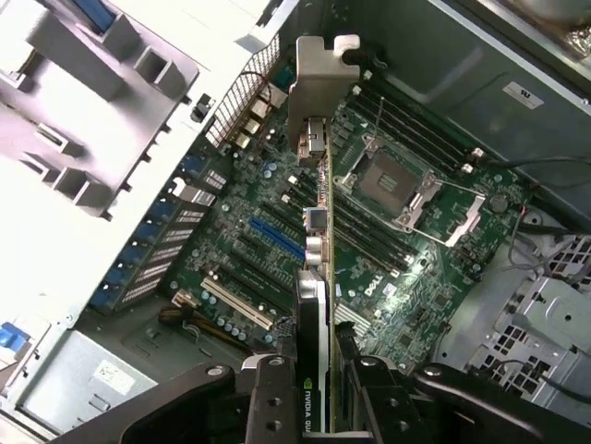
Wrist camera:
d(the processor socket located at 396,185, point 162,298): 27.7 cm
d(point 72,363, point 44,388): 2.5 cm
d(point 224,122, point 357,190): 15.5 cm
